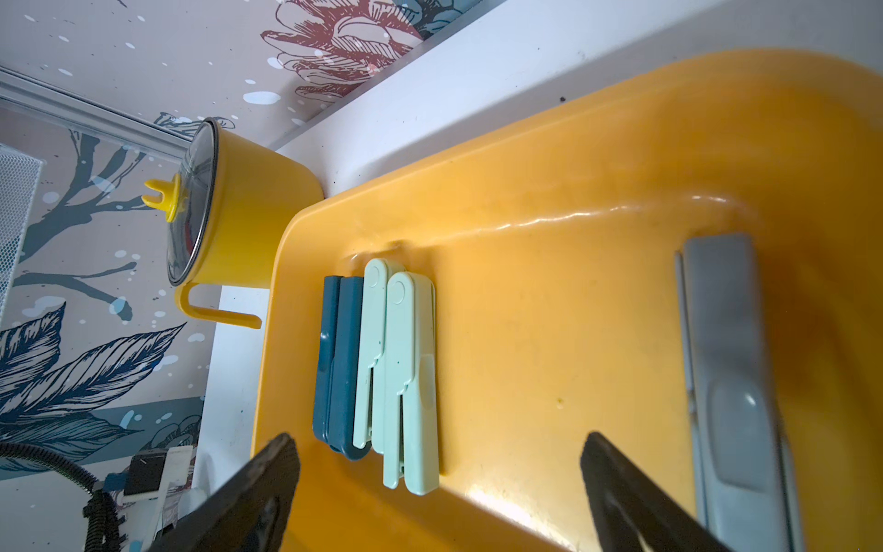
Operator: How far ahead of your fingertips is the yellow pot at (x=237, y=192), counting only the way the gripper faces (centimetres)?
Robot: 23.5 cm
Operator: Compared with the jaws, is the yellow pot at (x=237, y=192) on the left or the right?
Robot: left
